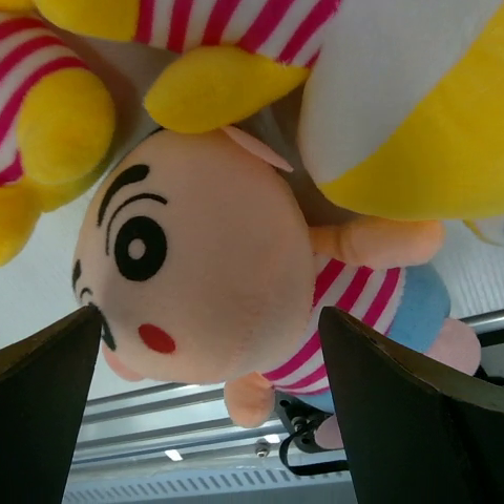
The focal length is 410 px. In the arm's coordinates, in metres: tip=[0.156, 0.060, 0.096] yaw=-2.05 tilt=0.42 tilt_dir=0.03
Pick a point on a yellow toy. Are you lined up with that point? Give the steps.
Yellow toy: at (427, 114)
Spot straight below the gripper: (208, 311)
Error right in the image ≈ 0.059 m
Error up in the image ≈ 0.071 m
Image right, in the arm's axes = (cos(yaw), sin(yaw)) = (cos(-2.05), sin(-2.05)) = (-0.461, -0.887)
Image up, in the arm's axes = (-sin(yaw), cos(yaw)) = (0.887, -0.461)
Move = error right * image right + error up * image up = 0.059 * (-0.461, -0.887) + 0.071 * (0.887, -0.461) = (0.036, -0.085) m
Target = tip + move = (0.156, 0.060) + (0.036, -0.085) = (0.192, -0.025) m
Distance to move = sqrt(0.036^2 + (-0.085)^2) = 0.092 m
Lined up (within 0.02 m)? 0.092 >= 0.02, so no
